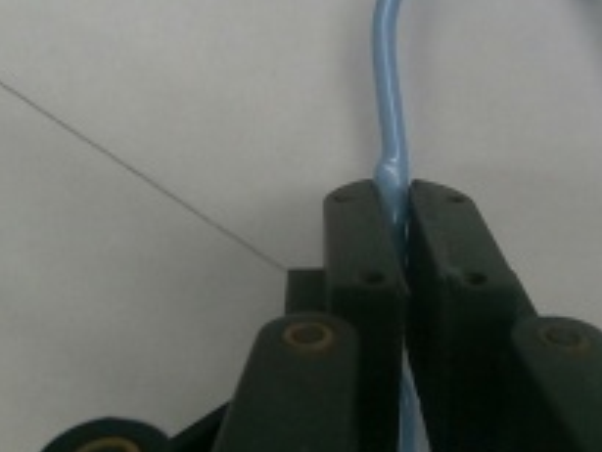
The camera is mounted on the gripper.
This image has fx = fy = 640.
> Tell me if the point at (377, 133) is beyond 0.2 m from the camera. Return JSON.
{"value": false}
